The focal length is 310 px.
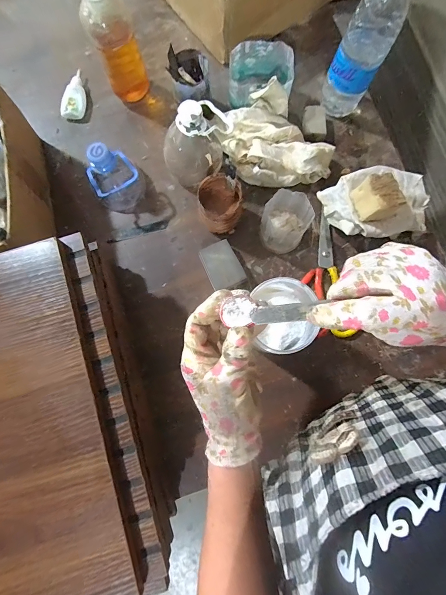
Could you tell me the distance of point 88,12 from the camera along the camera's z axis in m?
0.400

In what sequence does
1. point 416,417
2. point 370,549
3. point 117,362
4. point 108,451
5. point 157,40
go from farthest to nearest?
point 157,40, point 117,362, point 108,451, point 416,417, point 370,549

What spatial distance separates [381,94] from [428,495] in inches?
37.00

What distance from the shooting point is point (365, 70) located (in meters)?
0.450

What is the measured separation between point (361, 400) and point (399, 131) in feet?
2.464

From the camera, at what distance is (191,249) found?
0.494m

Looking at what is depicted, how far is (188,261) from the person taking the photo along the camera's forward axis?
49.2cm

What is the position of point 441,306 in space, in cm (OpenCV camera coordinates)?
(14.2, 0.6, 19.9)

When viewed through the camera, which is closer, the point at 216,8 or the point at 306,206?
the point at 306,206

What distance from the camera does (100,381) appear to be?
330 millimetres

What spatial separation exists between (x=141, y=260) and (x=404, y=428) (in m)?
0.407

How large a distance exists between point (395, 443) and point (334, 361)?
0.235 meters

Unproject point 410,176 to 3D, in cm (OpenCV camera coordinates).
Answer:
(27.6, -17.8, 45.1)

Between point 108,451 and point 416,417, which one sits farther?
point 108,451

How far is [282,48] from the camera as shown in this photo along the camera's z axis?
0.480 meters

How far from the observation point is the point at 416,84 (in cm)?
69.4

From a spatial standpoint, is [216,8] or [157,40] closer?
[216,8]

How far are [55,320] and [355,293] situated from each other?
0.968ft

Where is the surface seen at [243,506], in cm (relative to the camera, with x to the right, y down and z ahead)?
(1.9, 19.1, 27.9)

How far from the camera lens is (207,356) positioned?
0.281 m

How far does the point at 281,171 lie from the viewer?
1.584 ft

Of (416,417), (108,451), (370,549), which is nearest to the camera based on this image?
(370,549)

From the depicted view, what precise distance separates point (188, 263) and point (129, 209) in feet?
0.444
